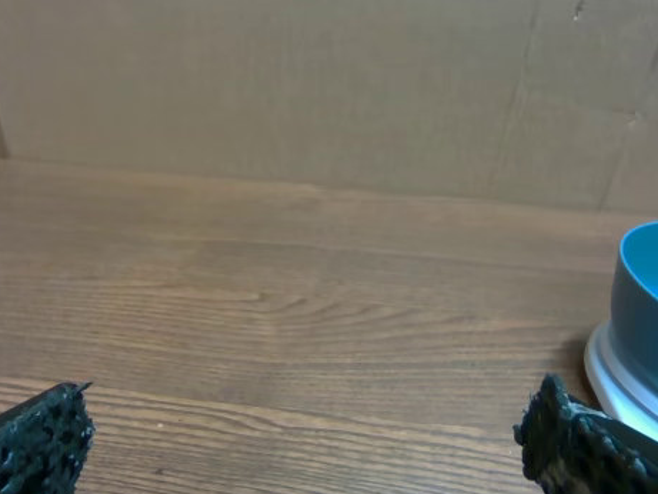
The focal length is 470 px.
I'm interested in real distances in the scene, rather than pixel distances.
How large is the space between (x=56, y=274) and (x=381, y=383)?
30.0 centimetres

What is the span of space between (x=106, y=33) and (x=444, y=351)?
1.714ft

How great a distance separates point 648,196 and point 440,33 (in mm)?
344

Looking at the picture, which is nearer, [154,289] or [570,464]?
[570,464]

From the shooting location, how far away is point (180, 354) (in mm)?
329

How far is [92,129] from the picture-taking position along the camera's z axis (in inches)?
23.78

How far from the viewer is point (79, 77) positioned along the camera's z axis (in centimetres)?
57.1

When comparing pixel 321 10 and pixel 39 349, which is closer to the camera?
pixel 39 349

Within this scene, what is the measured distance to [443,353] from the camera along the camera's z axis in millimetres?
348

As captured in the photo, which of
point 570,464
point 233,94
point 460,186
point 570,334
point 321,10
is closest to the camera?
point 570,464

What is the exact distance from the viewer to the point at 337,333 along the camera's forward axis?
14.14 inches

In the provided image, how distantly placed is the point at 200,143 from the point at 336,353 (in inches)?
15.01

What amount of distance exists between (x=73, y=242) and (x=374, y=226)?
313mm

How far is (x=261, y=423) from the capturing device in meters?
0.28

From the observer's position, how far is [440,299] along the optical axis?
40.7 cm

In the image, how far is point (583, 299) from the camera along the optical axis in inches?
16.54

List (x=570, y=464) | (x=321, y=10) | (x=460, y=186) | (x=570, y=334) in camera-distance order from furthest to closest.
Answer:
(x=460, y=186)
(x=321, y=10)
(x=570, y=334)
(x=570, y=464)

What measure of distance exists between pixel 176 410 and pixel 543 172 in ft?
1.70

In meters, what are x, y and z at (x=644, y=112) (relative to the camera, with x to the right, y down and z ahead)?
(0.371, -0.159, 0.550)

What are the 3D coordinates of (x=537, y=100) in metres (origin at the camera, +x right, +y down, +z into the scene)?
(0.246, -0.173, 0.551)

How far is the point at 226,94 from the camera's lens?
0.57m

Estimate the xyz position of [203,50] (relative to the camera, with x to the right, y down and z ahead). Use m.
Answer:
(-0.150, -0.233, 0.546)

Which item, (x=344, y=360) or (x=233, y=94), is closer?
(x=344, y=360)
